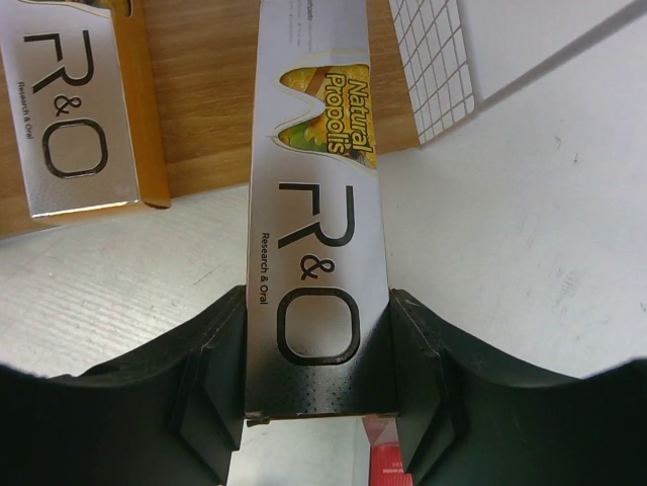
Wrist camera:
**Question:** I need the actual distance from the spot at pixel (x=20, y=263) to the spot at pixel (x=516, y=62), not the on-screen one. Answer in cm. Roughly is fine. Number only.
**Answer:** 31

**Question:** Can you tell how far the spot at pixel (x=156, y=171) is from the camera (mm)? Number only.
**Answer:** 189

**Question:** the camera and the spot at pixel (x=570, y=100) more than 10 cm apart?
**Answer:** Yes.

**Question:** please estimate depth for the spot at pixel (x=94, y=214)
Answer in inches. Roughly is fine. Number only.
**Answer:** 7

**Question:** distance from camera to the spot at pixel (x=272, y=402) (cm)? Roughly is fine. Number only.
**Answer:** 11

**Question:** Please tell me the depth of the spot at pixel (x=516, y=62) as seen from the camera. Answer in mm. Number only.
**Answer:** 237

